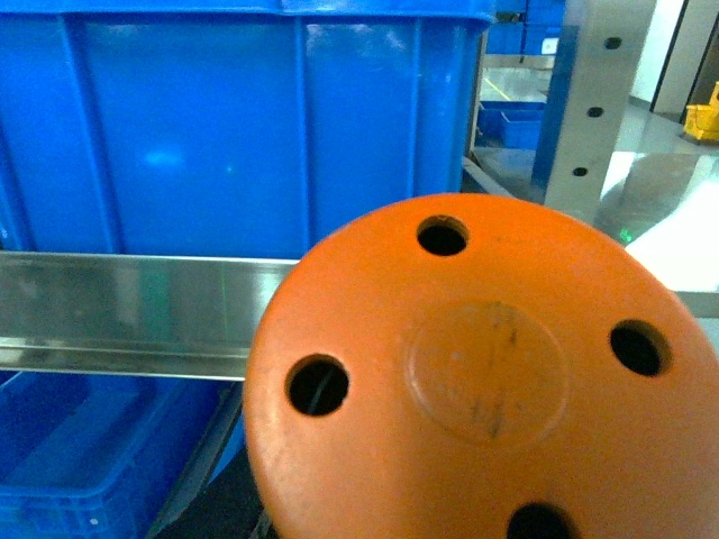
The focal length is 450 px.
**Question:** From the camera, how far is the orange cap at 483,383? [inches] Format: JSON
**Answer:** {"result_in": 2.6}

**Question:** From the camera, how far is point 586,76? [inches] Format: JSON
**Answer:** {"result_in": 13.4}

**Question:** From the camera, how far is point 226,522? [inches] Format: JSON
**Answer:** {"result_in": 2.7}

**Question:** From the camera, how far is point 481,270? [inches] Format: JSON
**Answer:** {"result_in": 3.0}

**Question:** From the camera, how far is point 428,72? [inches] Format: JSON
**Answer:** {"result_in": 9.8}

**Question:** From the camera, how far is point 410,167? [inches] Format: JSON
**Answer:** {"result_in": 10.5}

